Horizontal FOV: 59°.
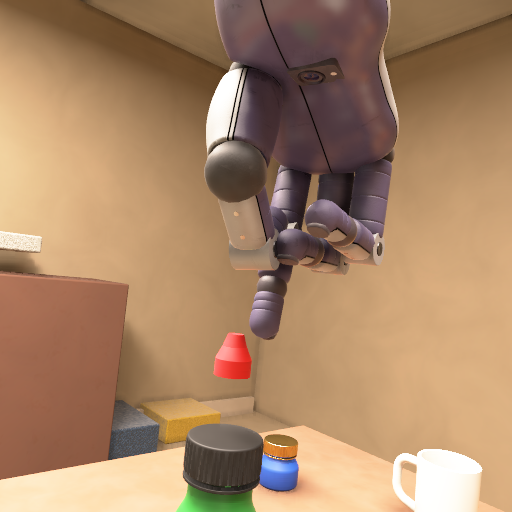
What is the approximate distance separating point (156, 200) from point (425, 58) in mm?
1942

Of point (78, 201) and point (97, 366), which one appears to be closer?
point (97, 366)

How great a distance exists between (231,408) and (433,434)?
150.5 cm

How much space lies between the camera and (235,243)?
0.624 ft

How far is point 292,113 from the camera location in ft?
0.681

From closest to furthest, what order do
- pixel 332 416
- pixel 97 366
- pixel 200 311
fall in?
pixel 97 366
pixel 332 416
pixel 200 311

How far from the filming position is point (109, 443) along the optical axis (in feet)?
7.544

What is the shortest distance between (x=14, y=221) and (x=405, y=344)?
234.8 cm

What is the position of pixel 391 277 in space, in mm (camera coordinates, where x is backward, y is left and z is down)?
(-2792, -843, 134)

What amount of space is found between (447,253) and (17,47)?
265.8 cm

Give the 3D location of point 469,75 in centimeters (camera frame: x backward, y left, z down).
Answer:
(-255.8, -121.6, -102.8)

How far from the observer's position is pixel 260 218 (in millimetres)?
182

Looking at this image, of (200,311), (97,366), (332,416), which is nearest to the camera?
(97,366)

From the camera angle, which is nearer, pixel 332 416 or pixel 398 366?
pixel 398 366

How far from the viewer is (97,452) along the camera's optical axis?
225.9cm

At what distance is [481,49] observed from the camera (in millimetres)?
2522

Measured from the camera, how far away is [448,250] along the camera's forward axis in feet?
8.308

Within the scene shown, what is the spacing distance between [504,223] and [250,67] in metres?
2.491

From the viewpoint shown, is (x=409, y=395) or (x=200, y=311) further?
(x=200, y=311)

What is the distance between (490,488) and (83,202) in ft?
8.884

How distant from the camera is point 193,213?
3232 mm

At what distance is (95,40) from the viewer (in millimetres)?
2758

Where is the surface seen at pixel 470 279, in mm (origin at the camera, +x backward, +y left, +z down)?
(-2420, -1156, 127)
